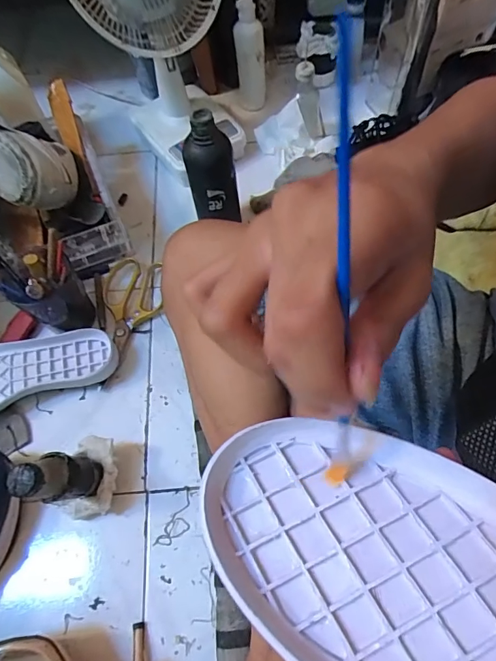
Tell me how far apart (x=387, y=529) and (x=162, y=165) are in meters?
0.702

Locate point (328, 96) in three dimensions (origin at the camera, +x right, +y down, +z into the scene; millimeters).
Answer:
(159, -448, 844)

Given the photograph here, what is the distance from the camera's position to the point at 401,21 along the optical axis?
0.729 meters

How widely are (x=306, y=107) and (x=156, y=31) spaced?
0.777 ft

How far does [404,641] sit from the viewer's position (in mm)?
141

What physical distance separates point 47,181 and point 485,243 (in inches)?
21.92

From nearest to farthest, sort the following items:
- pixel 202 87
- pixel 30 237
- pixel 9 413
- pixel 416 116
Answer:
pixel 9 413 → pixel 30 237 → pixel 416 116 → pixel 202 87

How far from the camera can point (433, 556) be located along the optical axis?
156mm

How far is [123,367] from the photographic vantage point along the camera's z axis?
56.9 cm

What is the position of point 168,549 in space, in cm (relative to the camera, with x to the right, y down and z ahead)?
(-9.1, 25.4, 45.3)

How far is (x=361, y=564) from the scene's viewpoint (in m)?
0.159

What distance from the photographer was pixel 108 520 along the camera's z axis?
18.69 inches

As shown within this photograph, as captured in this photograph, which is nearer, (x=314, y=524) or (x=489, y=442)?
(x=314, y=524)

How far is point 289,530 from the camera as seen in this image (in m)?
0.171

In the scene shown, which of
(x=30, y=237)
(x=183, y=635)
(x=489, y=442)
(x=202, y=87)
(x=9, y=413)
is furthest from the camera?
(x=202, y=87)

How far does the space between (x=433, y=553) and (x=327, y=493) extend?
4.8 centimetres

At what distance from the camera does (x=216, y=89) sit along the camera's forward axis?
84.8 cm

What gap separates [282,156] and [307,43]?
0.648ft

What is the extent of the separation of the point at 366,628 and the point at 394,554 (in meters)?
0.030

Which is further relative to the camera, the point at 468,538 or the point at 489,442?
the point at 489,442

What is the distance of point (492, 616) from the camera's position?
0.463 feet

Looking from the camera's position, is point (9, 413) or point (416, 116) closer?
point (9, 413)

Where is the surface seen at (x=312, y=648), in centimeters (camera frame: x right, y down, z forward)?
(2.4, 12.1, 14.4)
